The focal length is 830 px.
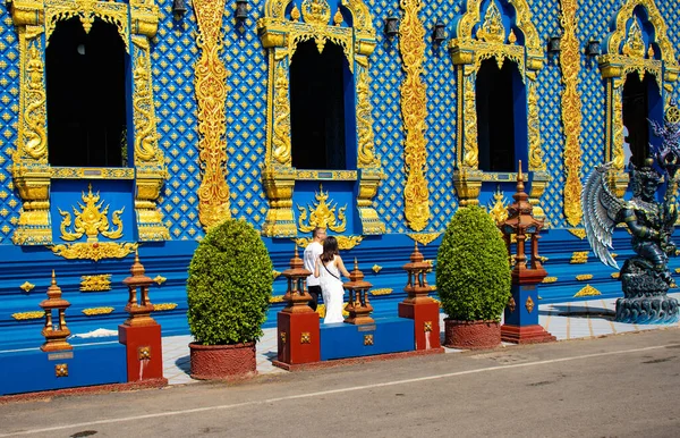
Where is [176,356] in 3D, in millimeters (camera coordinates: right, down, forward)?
(-2110, 1774, 10633)

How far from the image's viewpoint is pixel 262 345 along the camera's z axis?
11594 millimetres

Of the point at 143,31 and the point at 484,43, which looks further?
the point at 484,43

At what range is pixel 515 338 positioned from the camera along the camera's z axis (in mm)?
11453

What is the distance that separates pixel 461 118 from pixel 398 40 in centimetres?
189

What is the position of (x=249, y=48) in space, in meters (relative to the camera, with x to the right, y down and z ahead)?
(-1.46, -2.77, 13.41)

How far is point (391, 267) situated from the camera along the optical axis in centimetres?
1445

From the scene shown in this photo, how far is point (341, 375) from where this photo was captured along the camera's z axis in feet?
30.3

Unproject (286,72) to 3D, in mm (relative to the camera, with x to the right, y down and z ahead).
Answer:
(-884, -2410, 13555)

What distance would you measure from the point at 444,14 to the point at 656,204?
5209mm

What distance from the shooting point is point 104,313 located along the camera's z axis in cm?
1195

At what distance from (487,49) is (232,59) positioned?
522 cm

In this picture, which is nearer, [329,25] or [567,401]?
[567,401]

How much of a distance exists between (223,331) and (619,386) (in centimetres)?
416

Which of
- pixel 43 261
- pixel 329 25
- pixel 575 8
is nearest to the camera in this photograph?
pixel 43 261

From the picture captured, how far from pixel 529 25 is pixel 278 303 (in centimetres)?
764

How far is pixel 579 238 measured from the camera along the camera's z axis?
55.4 ft

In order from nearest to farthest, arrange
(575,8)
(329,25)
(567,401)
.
(567,401), (329,25), (575,8)

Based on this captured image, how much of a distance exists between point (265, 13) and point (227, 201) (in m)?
3.14

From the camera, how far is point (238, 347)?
30.0 feet

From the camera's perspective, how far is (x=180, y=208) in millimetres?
12766

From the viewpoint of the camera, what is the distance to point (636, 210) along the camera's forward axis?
1334 cm
